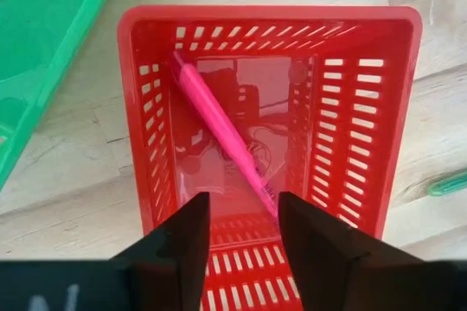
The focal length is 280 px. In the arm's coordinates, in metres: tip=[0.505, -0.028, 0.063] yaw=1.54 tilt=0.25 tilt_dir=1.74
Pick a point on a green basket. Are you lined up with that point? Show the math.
Green basket: pixel (2, 95)
Spot straight below the gripper: (212, 160)
Offset right in the image: about -0.105 m
Offset up in the image: about 0.040 m
Image right, in the arm's axes = (cos(yaw), sin(yaw)) = (cos(1.54), sin(1.54)) = (0.031, 1.000)
Image up, in the arm's axes = (-sin(yaw), cos(yaw)) = (-1.000, 0.031)
Move = offset right * image right + offset up * image up = -0.105 * (0.031, 1.000) + 0.040 * (-1.000, 0.031) = (-0.043, -0.104) m
Goal = tip + move = (0.505, -0.028) + (-0.043, -0.104) = (0.462, -0.132) m
Length of the move = sqrt((-0.043)^2 + (-0.104)^2) = 0.113 m
Lined up (within 0.02 m)? 0.113 >= 0.02, so no
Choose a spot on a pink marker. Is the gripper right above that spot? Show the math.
Pink marker: pixel (219, 121)
Spot straight below the gripper: (212, 160)
Offset right in the image: about 0.000 m
Offset up in the image: about 0.026 m
Image right, in the arm's axes = (cos(yaw), sin(yaw)) = (cos(1.54), sin(1.54)) = (0.031, 1.000)
Image up, in the arm's axes = (-sin(yaw), cos(yaw)) = (-1.000, 0.031)
Move = offset right * image right + offset up * image up = 0.000 * (0.031, 1.000) + 0.026 * (-1.000, 0.031) = (-0.026, 0.001) m
Goal = tip + move = (0.505, -0.028) + (-0.026, 0.001) = (0.479, -0.027) m
Length of the move = sqrt((-0.026)^2 + 0.001^2) = 0.026 m
Lined up (within 0.02 m)? 0.026 >= 0.02, so no
